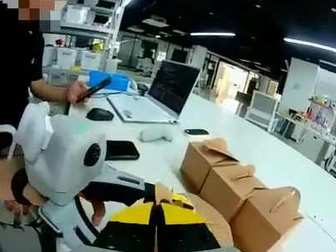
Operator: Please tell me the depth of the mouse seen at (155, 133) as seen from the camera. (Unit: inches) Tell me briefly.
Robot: The depth of the mouse seen at (155, 133) is 22.2 inches.
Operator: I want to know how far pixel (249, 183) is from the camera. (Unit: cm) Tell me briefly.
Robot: Relative to the camera, pixel (249, 183) sits at a depth of 29.7 centimetres.
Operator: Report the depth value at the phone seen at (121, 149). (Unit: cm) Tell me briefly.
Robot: The camera sees the phone seen at (121, 149) at a depth of 44.4 centimetres.
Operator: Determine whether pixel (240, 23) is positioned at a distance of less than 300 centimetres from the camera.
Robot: no
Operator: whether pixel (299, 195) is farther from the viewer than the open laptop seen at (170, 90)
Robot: no
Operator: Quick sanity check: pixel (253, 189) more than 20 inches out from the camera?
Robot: no
